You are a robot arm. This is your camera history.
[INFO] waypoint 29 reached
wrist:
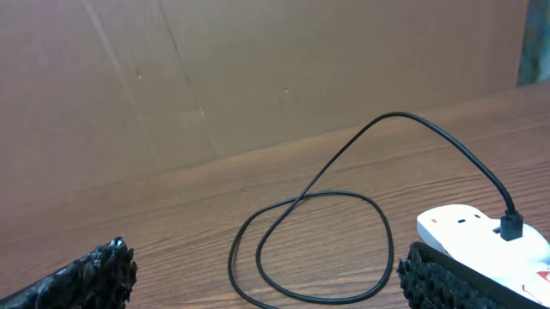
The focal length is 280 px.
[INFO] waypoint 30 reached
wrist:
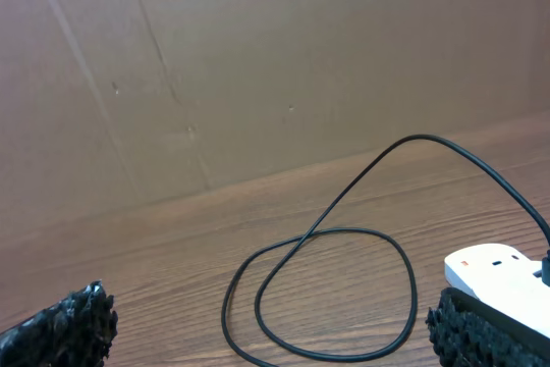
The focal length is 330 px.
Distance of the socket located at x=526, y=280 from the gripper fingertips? about 221mm
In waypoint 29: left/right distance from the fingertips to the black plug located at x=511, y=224 181mm right
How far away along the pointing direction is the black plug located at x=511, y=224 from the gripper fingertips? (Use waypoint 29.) about 98mm
